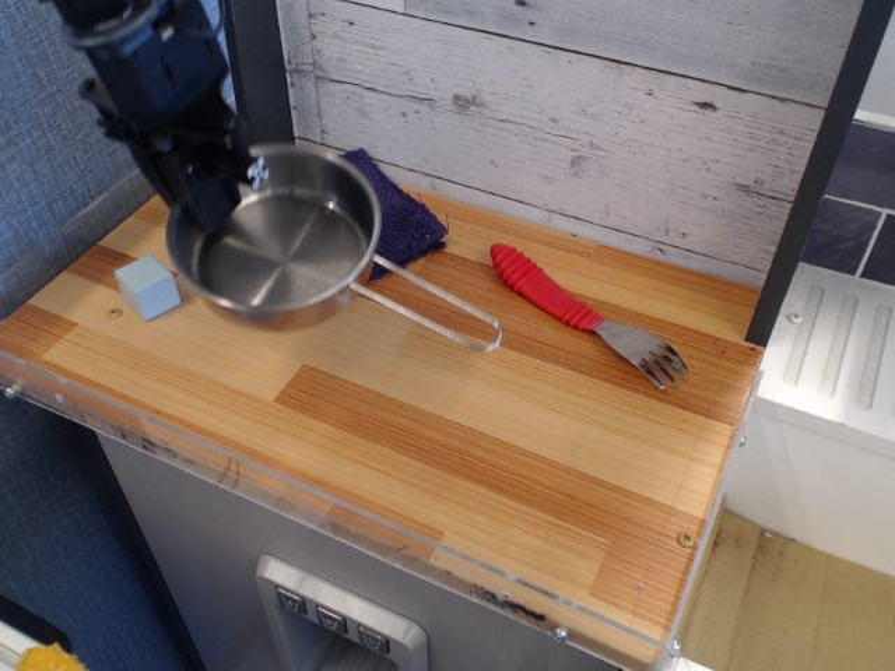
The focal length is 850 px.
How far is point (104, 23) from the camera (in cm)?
33.5
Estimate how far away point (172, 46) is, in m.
0.36
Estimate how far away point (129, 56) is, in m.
0.34
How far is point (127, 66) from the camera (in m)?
0.35
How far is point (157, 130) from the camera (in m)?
0.40
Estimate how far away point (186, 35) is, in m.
0.36
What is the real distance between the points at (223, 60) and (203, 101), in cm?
2.8
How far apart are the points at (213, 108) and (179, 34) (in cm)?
3.4
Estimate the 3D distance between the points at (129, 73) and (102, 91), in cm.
4.7
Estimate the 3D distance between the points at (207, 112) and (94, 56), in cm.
5.1
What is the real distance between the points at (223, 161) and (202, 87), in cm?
3.4
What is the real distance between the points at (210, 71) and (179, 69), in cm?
1.8
